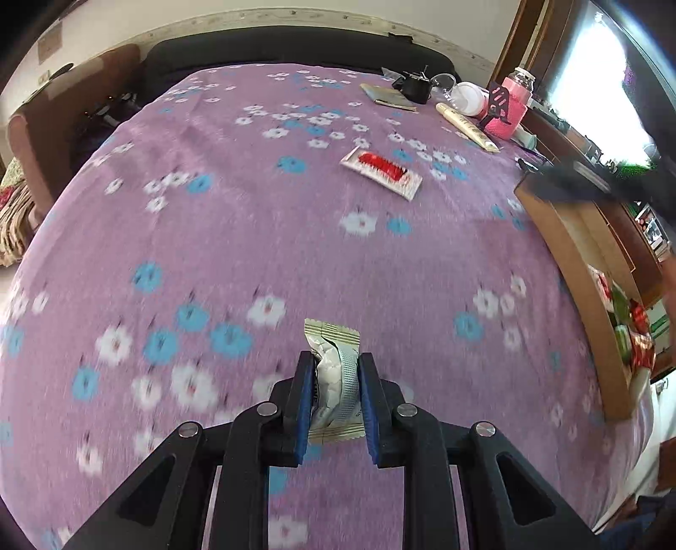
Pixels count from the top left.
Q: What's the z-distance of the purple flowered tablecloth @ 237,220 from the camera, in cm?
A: It's 16.9 cm away.
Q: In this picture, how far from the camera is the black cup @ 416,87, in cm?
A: I'd say 37.8 cm.
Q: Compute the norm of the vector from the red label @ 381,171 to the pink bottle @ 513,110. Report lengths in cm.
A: It's about 43.9 cm.
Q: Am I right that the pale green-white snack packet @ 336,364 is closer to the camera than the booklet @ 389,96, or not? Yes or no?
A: Yes.
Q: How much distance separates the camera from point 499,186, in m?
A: About 0.275 m from the camera.
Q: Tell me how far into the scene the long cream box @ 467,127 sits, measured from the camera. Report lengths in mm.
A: Roughly 345 mm from the viewpoint.
